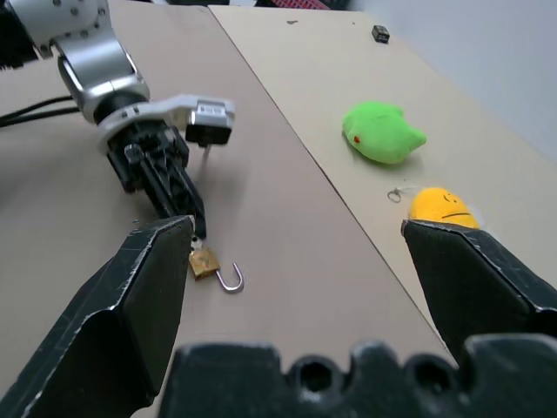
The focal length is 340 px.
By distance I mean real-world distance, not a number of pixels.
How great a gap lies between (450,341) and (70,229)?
0.293 metres

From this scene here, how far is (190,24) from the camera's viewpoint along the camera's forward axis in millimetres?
563

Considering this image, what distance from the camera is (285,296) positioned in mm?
283

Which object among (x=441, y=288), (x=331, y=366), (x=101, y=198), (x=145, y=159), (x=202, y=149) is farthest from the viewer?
(x=202, y=149)

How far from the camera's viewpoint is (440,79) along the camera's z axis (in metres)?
0.608

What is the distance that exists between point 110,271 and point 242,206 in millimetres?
270

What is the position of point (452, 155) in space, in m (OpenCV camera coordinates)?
(0.235, -0.069, 0.454)

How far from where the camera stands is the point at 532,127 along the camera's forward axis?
20.10 inches

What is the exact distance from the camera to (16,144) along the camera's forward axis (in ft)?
1.068

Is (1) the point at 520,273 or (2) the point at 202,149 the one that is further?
(2) the point at 202,149

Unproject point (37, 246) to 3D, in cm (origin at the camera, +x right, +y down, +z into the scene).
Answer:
(-18.6, 3.1, 26.7)

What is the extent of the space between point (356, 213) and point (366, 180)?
0.055 metres

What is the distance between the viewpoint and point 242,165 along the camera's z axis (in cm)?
37.0

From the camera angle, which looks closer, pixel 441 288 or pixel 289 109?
pixel 441 288

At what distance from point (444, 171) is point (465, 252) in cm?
39.9

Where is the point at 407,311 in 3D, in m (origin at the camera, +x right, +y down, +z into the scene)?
(0.115, 0.090, 0.296)

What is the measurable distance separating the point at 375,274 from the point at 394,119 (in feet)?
0.634

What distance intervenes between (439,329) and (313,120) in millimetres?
390

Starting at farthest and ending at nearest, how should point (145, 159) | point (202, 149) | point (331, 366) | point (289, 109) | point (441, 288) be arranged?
point (289, 109)
point (202, 149)
point (145, 159)
point (441, 288)
point (331, 366)

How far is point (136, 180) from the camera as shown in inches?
10.38

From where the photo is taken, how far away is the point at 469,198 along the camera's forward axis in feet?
1.330

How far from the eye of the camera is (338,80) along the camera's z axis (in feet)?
1.743

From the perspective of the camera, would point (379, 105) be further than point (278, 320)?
Yes
